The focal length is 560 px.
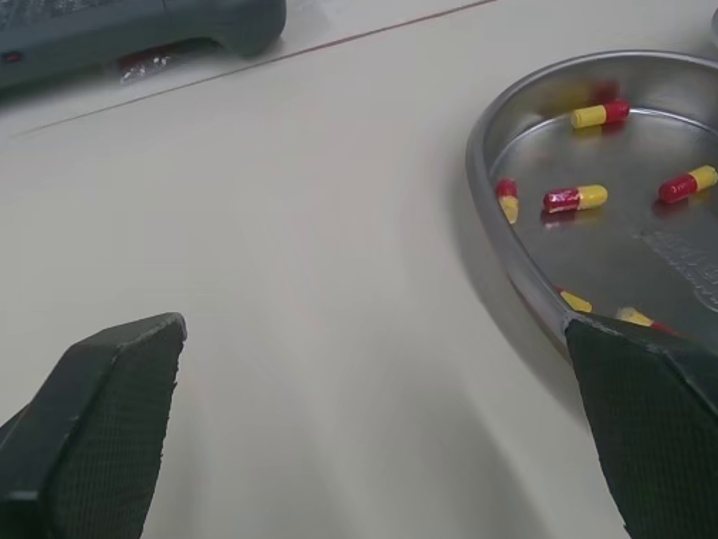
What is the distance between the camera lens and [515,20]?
0.928 feet

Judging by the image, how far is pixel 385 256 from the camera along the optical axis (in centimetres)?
18.4

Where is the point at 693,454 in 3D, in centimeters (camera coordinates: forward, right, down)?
(6.8, 4.0, 2.2)

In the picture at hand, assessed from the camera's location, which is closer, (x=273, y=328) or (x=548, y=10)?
(x=273, y=328)

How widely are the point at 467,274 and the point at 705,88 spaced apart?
0.403 ft

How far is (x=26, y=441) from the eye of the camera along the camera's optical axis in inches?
2.31

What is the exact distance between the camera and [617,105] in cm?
22.4

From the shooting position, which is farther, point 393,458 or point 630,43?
point 630,43

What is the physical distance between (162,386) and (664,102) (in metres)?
0.22

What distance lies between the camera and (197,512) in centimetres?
13.2

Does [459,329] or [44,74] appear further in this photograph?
[44,74]

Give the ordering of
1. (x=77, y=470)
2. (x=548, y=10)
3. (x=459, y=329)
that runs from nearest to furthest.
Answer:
(x=77, y=470) → (x=459, y=329) → (x=548, y=10)

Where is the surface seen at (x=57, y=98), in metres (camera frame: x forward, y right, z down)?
(0.283, -0.158, -0.090)

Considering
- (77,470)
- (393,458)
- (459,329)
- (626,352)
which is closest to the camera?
(77,470)

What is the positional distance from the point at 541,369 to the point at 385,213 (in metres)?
0.08

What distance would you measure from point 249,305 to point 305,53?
0.539 feet

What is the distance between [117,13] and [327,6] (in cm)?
11.7

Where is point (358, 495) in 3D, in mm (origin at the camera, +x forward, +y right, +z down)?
(132, 0, 54)

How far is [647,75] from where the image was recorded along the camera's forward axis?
0.22 m

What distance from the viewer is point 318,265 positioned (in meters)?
0.18

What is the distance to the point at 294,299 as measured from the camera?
17.5 centimetres

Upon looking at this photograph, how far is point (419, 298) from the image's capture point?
0.17 m
